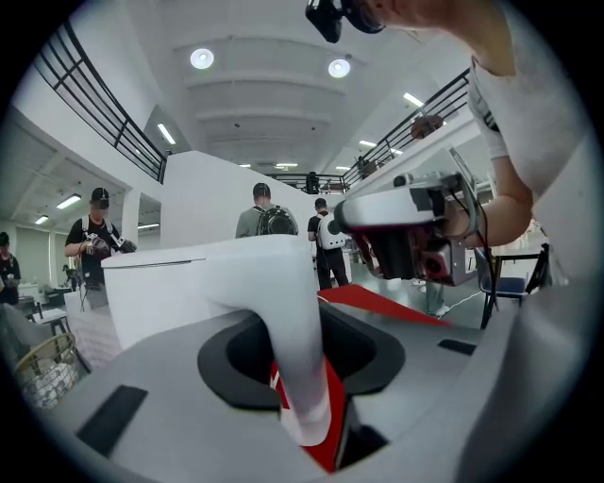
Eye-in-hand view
distance from camera to point (418, 163) in metres? Number only.
Answer:
2.14
distance from camera to point (190, 176) in metres? Number only.
Answer:
2.44
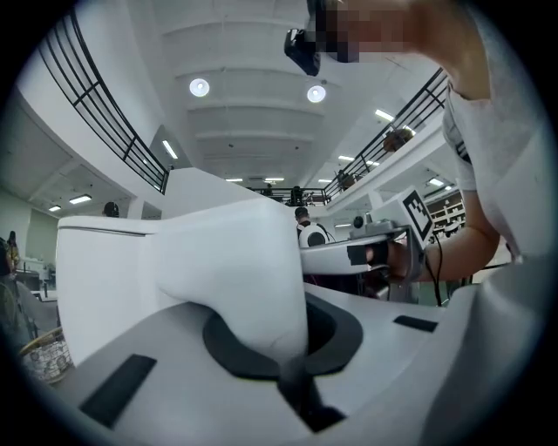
distance from camera to point (298, 99) in metres? Number only.
Answer:
3.04
distance from camera to point (211, 138) in metres? Number only.
Answer:
3.97
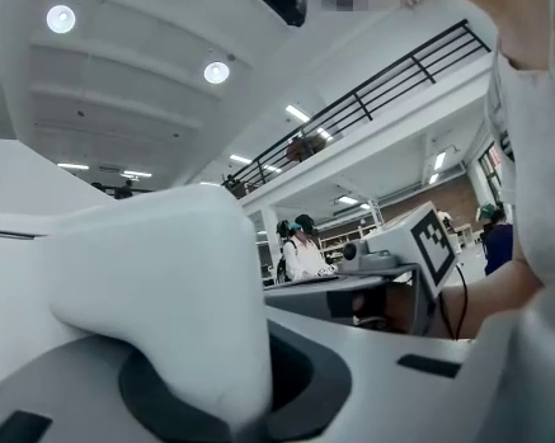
distance from camera to point (266, 163) in metres? Number only.
Answer:
4.21
distance from camera to point (84, 113) in metres? Number only.
Answer:
2.63
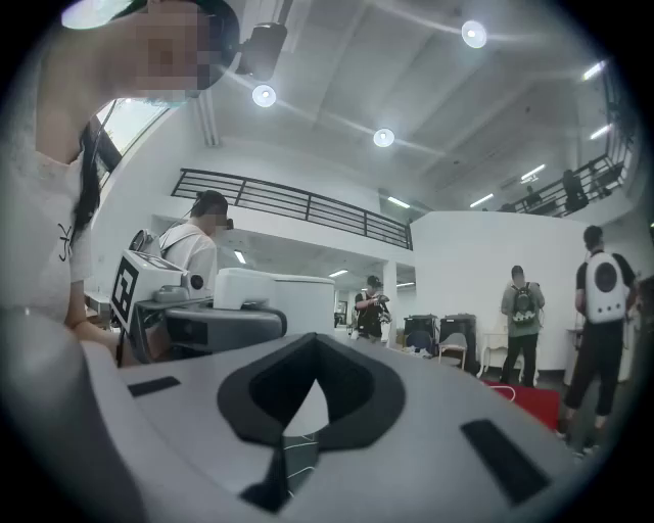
distance from camera to point (319, 143) in metres? Number only.
Answer:
3.20
distance from camera to point (367, 120) in metres? Number only.
Answer:
2.67
